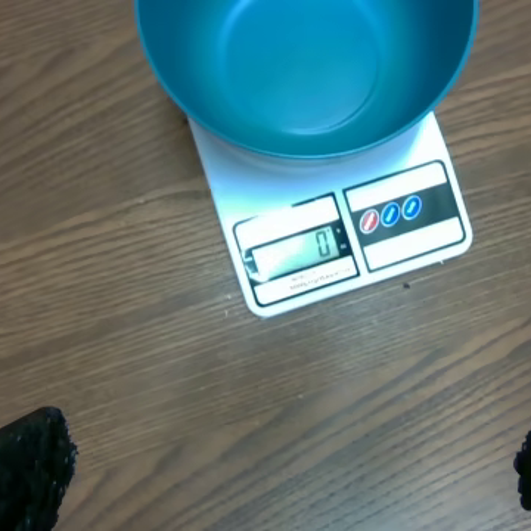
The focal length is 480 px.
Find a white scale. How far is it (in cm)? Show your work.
Location: (339, 221)
Edges: (222, 222), (447, 153)
Size in pixels = √((447 − 222)² + (222 − 153)²) = 235 px
Real size ≈ 15.1 cm
Depth = focal length × real size / size in pixels = 480 × 15.1 / 235 = 30.8 cm
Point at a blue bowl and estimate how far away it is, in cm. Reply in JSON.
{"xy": [307, 78], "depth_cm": 29.5}
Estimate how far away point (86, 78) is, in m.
0.331
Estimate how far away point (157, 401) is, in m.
0.309
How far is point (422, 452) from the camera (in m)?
0.309
